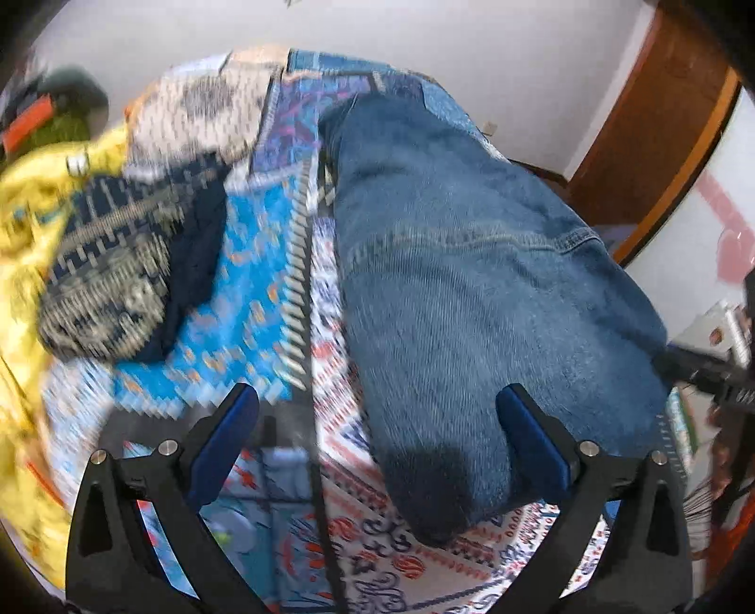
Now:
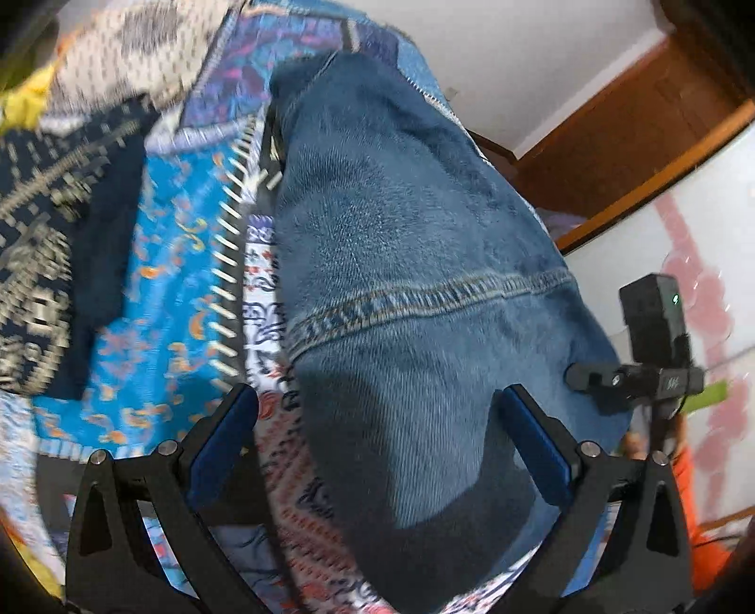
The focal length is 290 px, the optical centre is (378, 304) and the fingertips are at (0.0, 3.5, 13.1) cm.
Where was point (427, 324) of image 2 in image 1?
[439, 252]
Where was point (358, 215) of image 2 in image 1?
[389, 192]
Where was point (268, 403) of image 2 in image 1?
[325, 348]
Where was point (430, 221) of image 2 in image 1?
[448, 192]
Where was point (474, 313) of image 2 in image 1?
[485, 251]
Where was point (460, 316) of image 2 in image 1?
[472, 252]
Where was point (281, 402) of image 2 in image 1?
[336, 347]
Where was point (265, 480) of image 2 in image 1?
[316, 408]
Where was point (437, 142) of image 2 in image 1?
[452, 143]
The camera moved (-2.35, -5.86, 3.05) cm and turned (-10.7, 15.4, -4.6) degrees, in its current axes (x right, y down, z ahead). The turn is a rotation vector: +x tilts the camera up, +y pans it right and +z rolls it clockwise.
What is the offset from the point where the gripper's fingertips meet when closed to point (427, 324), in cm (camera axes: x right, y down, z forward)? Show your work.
Match in image 1: (439, 252)
Lens distortion: small
Without the rotation = (439, 252) rotated by (10.7, -15.4, 4.6) degrees = (367, 197)
Disparity in y = 197 - 324 = -127 px
Pixels from centre = 197 - 304 = -107 px
Depth = (focal length · move down - pixels from centre · move ahead) / disparity = (290 · (-5.86) - (-107) · 3.05) / (-127) = (-1699.4 - (-326.35)) / (-127) = -1373.05 / (-127) = 10.8 cm
Right of the camera = (x - centre x) · depth / focal length = (427 - 378) · 10.8 / 290 = 1.8 cm
Down from the camera = (y - centre y) · depth / focal length = (324 - 304) · 10.8 / 290 = 0.7 cm
From the fingertips = (right, down, depth) - fingertips = (1.8, 0.7, 10.8) - (0.0, 3.5, 13.1) = (1.8, -2.8, -2.3) cm
Would closing now pinch that exact spot? no
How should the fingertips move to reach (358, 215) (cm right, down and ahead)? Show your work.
Match in image 1: (389, 192)
Lens distortion: small
Without the rotation = (389, 192) rotated by (10.7, -15.4, 4.6) degrees = (319, 118)
Disparity in y = 118 - 215 = -97 px
Pixels from centre = 118 - 304 = -186 px
Depth = (focal length · move down - pixels from centre · move ahead) / disparity = (290 · (-5.86) - (-186) · 3.05) / (-97) = (-1699.4 - (-567.3)) / (-97) = -1132.1 / (-97) = 11.7 cm
Right of the camera = (x - centre x) · depth / focal length = (358 - 378) · 11.7 / 290 = -0.8 cm
Down from the camera = (y - centre y) · depth / focal length = (215 - 304) · 11.7 / 290 = -3.6 cm
From the fingertips = (right, down, depth) - fingertips = (-0.8, -3.6, 11.7) - (0.0, 3.5, 13.1) = (-0.8, -7.1, -1.4) cm
Would closing now pinch that exact spot? no
